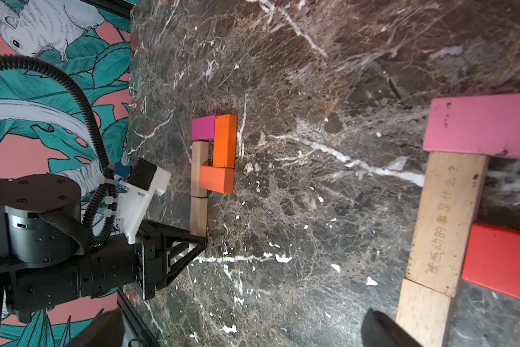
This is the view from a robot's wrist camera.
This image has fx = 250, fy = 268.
What horizontal-and-vertical displacement aligns the gripper with the pink block at (x=489, y=134) in inches? Round it. -> 5 inches to the right and 2 inches up to line up with the pink block at (x=489, y=134).
Is the orange block at (x=224, y=134) positioned to the left or right of the gripper in this frame? -> Should be left.
Are my finger tips less than 8 inches off from the red block at (x=519, y=269)? (Y/N) -> Y
how far do I still have to push forward to be even with the orange block at (x=224, y=134)
Answer in inches. Round it. -> 9 inches more.
